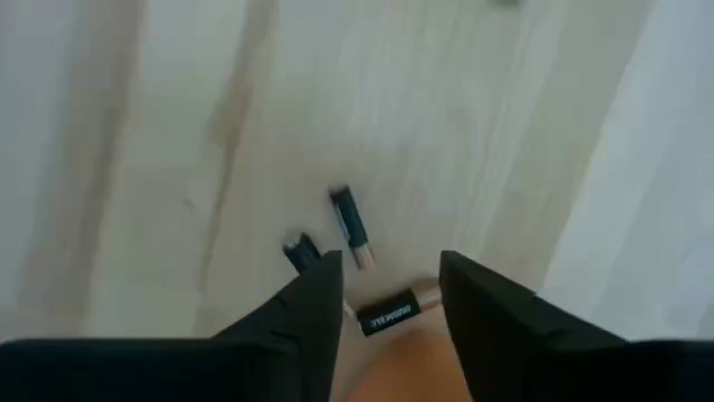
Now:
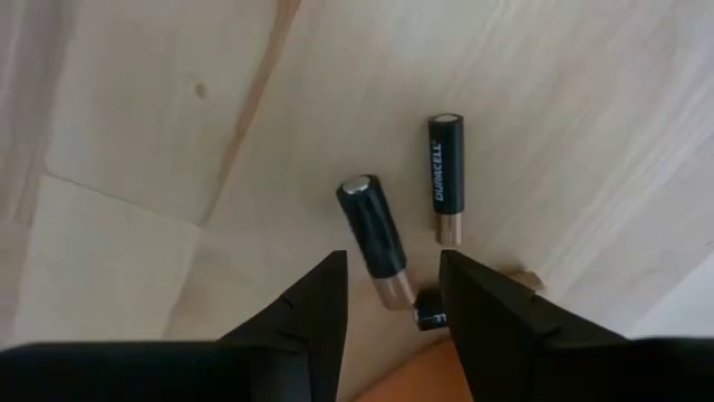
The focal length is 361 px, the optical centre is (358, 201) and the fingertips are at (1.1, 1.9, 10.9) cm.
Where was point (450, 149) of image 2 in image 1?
[344, 206]
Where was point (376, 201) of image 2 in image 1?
[308, 248]
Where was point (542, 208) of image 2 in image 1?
[425, 235]
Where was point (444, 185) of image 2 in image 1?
[349, 229]
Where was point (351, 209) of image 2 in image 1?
[294, 258]
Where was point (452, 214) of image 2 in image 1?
[360, 247]
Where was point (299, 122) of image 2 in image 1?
[250, 210]
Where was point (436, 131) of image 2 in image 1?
[333, 197]
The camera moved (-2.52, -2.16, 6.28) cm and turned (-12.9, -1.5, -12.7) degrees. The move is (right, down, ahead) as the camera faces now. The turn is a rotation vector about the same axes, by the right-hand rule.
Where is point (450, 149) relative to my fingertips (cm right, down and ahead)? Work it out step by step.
Match in image 1: (344, 206)
Lens distortion: small
Without the rotation = (344, 206) rotated by (12.9, 1.5, 12.7) degrees = (362, 122)
Shift in x = 362 - 450 = -88 px
Pixels from centre = 362 - 358 = 4 px
Depth = (focal length * move right - pixels from centre * move ahead) / shift = (361 * (-2.52) - 4 * 6.28) / (-88) = (-909.72 - 25.12) / (-88) = -934.84 / (-88) = 10.6 cm
Right of the camera = (x - centre x) * depth / focal length = (450 - 358) * 10.6 / 361 = 2.7 cm
Down from the camera = (y - centre y) * depth / focal length = (149 - 201) * 10.6 / 361 = -1.5 cm
Offset = (right, down, depth) - fingertips = (2.7, -1.5, 10.6) - (1.1, 1.9, 10.9) = (1.6, -3.4, -0.3) cm
Between the fingers? no
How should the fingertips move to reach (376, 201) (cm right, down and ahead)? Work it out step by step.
Match in image 1: (308, 248)
Lens distortion: small
Without the rotation = (308, 248) rotated by (12.9, 1.5, 12.7) degrees = (318, 156)
Shift in x = 318 - 376 = -58 px
Pixels from centre = 318 - 358 = -40 px
Depth = (focal length * move right - pixels from centre * move ahead) / shift = (361 * (-2.52) - (-40) * 6.28) / (-58) = (-909.72 - (-251.2)) / (-58) = -658.52 / (-58) = 11.4 cm
Right of the camera = (x - centre x) * depth / focal length = (376 - 358) * 11.4 / 361 = 0.6 cm
Down from the camera = (y - centre y) * depth / focal length = (201 - 201) * 11.4 / 361 = 0.0 cm
Offset = (right, down, depth) - fingertips = (0.6, 0.0, 11.4) - (1.1, 1.9, 10.9) = (-0.5, -1.9, 0.5) cm
Between the fingers? maybe
